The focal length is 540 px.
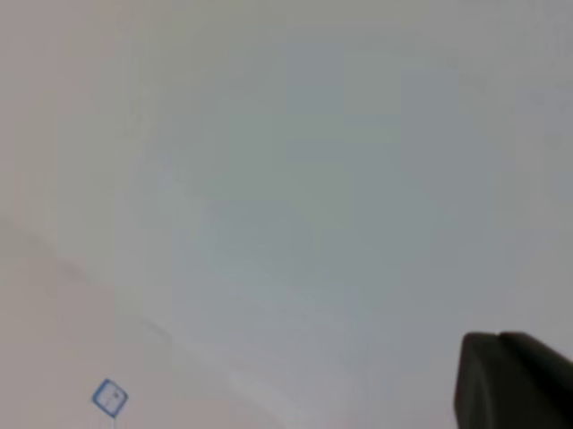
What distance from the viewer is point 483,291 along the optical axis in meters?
0.54

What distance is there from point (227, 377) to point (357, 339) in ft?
0.51

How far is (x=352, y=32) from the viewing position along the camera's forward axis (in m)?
0.43

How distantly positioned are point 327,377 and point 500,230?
24.9cm

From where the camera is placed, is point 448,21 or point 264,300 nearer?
point 448,21

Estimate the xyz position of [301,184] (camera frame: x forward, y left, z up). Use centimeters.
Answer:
(51.5, -2.3, 4.4)

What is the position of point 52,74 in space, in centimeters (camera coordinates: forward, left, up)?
(48.9, 20.0, 13.9)

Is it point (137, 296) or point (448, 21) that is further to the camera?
point (137, 296)

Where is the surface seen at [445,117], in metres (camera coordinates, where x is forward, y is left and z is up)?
(0.455, -0.140, 0.094)

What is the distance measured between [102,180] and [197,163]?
94 mm

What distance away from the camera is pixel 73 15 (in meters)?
0.47

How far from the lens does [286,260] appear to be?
1.825 ft

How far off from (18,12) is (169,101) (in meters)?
0.14

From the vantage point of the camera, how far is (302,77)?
457 mm

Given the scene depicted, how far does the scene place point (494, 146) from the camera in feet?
1.52

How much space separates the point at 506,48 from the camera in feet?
1.40

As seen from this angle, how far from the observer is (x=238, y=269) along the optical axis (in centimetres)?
56.6

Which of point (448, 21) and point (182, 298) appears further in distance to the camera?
point (182, 298)

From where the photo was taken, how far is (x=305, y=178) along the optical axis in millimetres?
510

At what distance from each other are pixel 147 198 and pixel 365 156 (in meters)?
0.22

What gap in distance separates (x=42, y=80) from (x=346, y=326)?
14.99 inches
